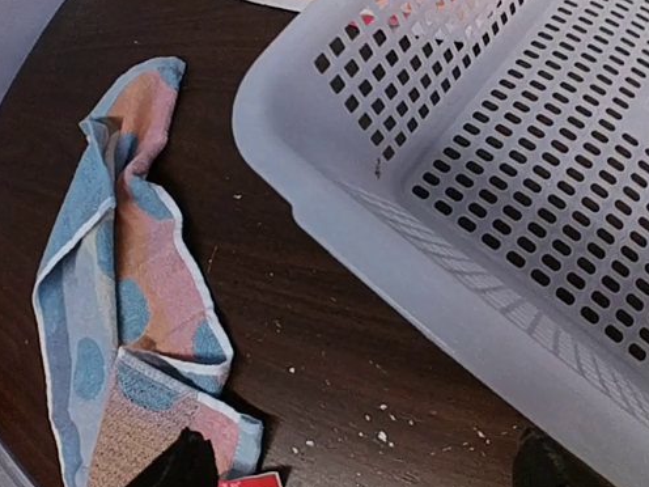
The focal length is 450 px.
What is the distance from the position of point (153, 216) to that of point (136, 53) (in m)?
0.203

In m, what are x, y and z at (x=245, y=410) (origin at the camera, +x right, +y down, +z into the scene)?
(-0.046, 0.096, 0.242)

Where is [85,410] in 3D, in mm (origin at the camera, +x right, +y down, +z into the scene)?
(-171, 120, 271)

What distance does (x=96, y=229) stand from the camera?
291 millimetres

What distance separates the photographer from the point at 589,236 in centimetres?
20.0

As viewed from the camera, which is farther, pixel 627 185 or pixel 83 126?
pixel 83 126

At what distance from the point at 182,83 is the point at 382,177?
0.210 metres

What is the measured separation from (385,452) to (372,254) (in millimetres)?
130

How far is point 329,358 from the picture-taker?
0.234 m

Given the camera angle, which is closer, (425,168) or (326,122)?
(326,122)

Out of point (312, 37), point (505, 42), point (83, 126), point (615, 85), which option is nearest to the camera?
point (312, 37)

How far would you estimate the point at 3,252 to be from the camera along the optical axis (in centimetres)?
38.4

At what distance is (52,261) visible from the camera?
0.305 meters

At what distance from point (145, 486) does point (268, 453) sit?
0.574 feet

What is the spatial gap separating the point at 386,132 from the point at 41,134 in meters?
0.404

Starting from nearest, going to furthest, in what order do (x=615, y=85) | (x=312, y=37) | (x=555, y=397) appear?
(x=555, y=397), (x=312, y=37), (x=615, y=85)

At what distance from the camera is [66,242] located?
299 millimetres

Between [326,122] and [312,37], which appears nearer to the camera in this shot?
[312,37]

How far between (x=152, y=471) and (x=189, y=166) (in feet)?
0.864

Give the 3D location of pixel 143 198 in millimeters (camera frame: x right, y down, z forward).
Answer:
(-128, -30, 294)

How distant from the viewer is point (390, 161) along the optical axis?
0.239 metres

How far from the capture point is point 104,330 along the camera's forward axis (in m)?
0.283

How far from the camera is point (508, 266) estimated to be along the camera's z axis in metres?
0.213
